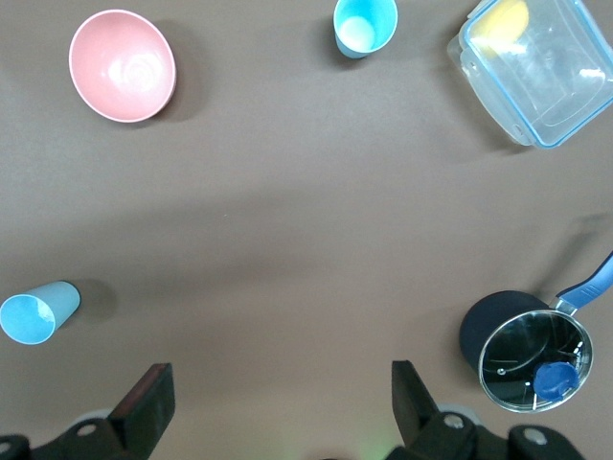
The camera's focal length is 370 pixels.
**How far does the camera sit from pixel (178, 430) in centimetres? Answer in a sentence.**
Pixel (178, 430) is at a depth of 66.9 cm.

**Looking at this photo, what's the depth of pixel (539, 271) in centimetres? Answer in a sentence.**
Pixel (539, 271) has a depth from the camera of 60.4 cm.

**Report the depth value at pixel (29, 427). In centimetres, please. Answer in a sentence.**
Seen from the camera, pixel (29, 427) lies at a depth of 66.2 cm.

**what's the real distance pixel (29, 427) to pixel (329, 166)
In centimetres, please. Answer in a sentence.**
The vector from pixel (29, 427) to pixel (329, 166) has a length of 70.6 cm.

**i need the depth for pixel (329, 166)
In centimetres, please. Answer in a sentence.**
Looking through the camera, pixel (329, 166) is about 55.9 cm away.

